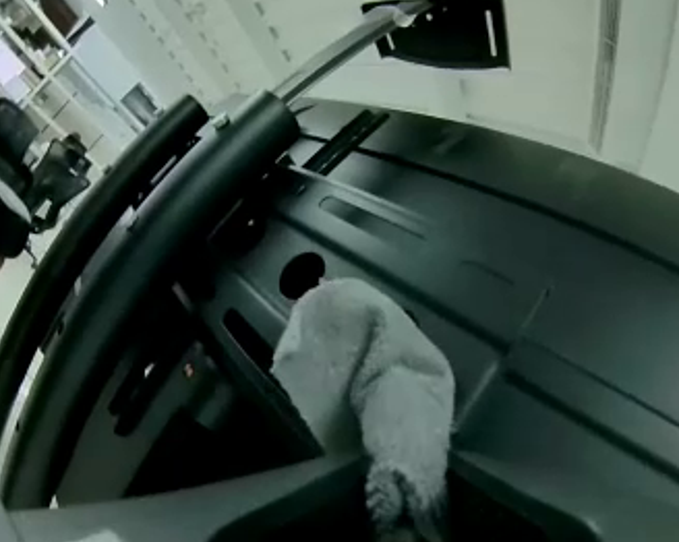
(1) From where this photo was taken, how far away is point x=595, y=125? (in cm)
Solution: roughly 97.1 centimeters
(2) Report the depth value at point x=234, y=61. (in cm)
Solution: roughly 325.7 centimeters
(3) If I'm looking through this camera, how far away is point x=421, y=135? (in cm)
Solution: roughly 36.0 centimeters
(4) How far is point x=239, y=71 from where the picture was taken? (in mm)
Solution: roughly 3401 millimeters
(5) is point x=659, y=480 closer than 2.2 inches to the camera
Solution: no
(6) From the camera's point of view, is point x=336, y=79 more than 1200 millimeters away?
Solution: yes
